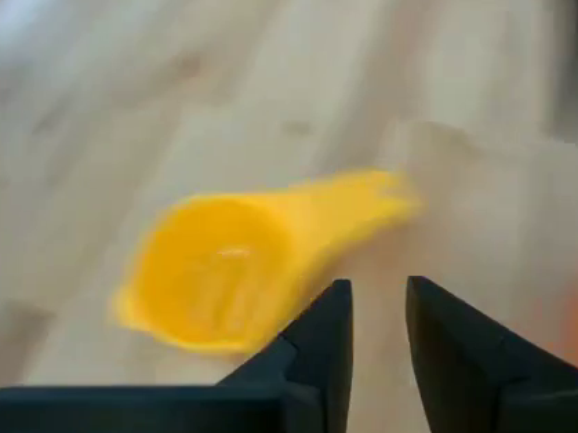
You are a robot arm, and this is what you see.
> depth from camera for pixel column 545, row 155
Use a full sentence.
The distance between the lens and pixel column 545, row 155 is 0.26 m.
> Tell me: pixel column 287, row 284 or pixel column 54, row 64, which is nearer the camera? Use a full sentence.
For pixel column 287, row 284 versus pixel column 54, row 64, closer to the camera is pixel column 287, row 284.
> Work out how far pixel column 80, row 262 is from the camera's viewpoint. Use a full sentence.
In this image, the depth of pixel column 80, row 262 is roughly 0.25 m.
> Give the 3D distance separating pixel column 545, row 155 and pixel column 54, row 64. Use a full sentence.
distance from pixel column 545, row 155 to pixel column 54, row 64 is roughly 0.35 m
